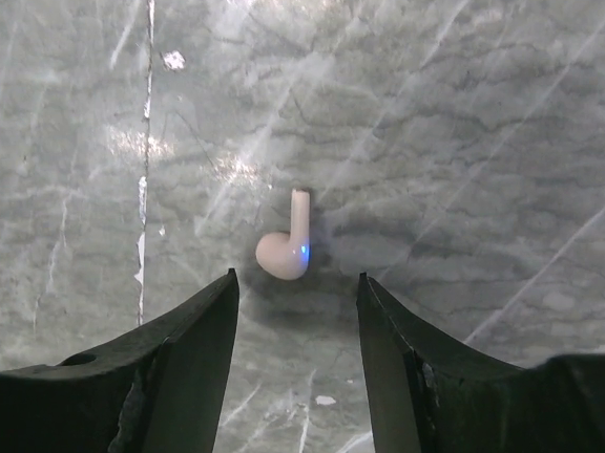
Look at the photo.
- What distance separates the point at (305, 431) from the camera? (in centimeters) Just the number.
= 18.2
- How far apart, point to point, are the point at (305, 112) and the point at (513, 362)? (in centimeters) Just the number.
= 11.8
- In terms of depth, which comes first from the camera: the point at (95, 258) or the point at (576, 28)?
= point at (576, 28)
- distance from camera to the point at (513, 362)? (in centimeters) Just the number.
= 15.1
- For this photo, is the point at (431, 366) or the point at (305, 112) closer to the camera?
= point at (431, 366)
- The point at (84, 359) from the point at (576, 28), distance? (in centimeters) Just the number.
= 14.3
- please estimate depth for the point at (84, 359)
(in centimeters) Just the number.
= 7.6
- Could you tell me how far apart the point at (305, 431) and the point at (95, 258) really are? (in centimeters) Just the number.
= 11.7
